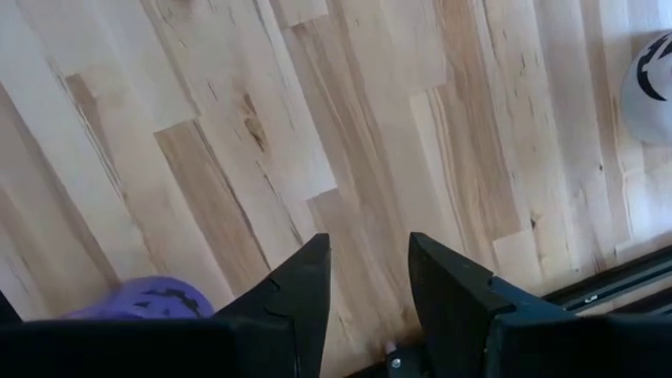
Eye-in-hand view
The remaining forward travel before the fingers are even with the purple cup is 13.3 cm.
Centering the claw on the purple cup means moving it 16.7 cm left and 12.5 cm down.
